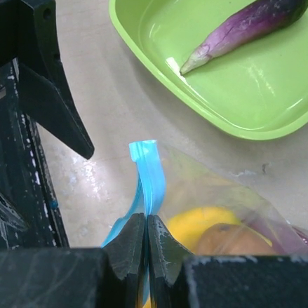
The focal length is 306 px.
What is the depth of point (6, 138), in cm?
43.4
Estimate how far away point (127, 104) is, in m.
0.413
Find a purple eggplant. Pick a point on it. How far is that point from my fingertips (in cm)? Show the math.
Where the fingertips would meet: pixel (146, 218), depth ≈ 14.6 cm
Purple eggplant: pixel (248, 21), depth ≈ 36.1 cm
Forward = object depth - fingertip depth = 36.1 - 14.6 = 21.5 cm
Right of the fingertips ≈ 11.9 cm
Down from the fingertips ≈ -18.1 cm
Total distance = sqrt(forward^2 + right^2 + down^2) = sqrt(21.5^2 + 11.9^2 + (-18.1)^2) = 30.5 cm
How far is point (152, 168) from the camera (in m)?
0.162
